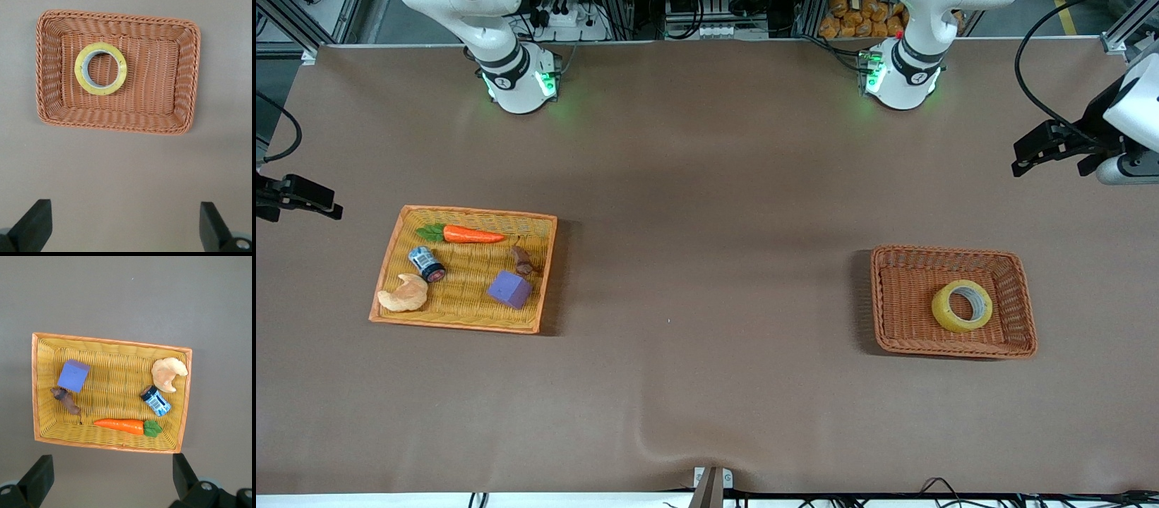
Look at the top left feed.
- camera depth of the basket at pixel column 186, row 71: 56.0 centimetres.
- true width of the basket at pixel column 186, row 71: 24.2 centimetres.
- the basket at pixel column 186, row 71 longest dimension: 34.5 centimetres.
